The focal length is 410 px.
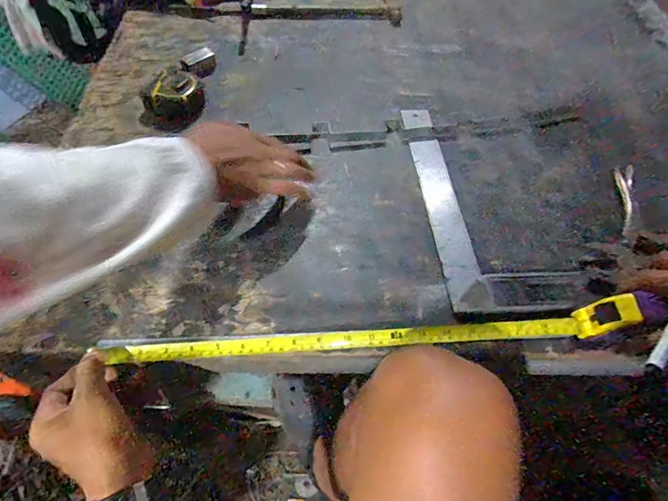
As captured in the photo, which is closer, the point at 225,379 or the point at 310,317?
the point at 310,317

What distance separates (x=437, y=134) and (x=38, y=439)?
581 mm

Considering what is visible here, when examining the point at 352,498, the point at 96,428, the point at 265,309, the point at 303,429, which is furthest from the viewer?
the point at 303,429

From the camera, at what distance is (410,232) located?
1.670ft

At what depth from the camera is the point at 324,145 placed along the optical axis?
57.8 cm

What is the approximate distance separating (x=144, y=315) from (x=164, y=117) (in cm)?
30.6

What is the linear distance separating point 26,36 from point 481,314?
1.255 meters

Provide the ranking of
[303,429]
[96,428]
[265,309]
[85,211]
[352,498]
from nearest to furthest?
1. [85,211]
2. [96,428]
3. [352,498]
4. [265,309]
5. [303,429]

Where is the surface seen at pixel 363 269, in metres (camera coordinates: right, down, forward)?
(0.034, 0.022, 0.478)

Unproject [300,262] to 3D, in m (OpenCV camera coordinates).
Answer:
(-0.040, 0.014, 0.479)

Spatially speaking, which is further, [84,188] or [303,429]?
[303,429]

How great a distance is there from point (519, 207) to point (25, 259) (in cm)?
53.4

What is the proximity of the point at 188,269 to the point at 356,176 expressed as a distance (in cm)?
24.8

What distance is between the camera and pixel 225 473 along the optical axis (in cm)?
100.5

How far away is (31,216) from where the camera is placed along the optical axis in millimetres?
218

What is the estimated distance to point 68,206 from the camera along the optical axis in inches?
9.32

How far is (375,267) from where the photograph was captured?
0.481 m

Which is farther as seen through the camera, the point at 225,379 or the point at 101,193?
the point at 225,379

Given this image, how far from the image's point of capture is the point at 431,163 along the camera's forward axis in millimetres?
575

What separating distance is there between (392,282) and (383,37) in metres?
0.522

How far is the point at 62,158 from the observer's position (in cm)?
25.2

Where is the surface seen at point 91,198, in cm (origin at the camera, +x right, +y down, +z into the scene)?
(-15.2, -3.3, 25.2)

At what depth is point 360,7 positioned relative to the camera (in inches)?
31.60
